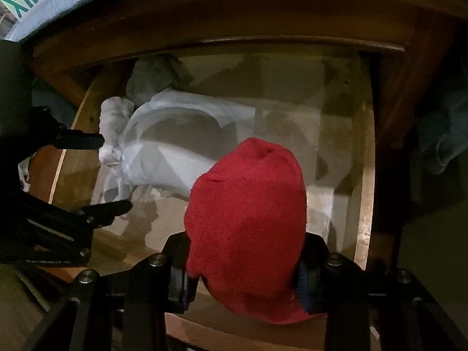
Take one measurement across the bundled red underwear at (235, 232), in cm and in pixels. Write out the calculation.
True span ≈ 4.5 cm
Edge pixels: (187, 236), (306, 228)
Span in pixels = √((306 - 187)² + (236 - 228)²) = 119 px
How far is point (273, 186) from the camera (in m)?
0.088
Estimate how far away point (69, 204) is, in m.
0.268
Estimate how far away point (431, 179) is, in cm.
24.4
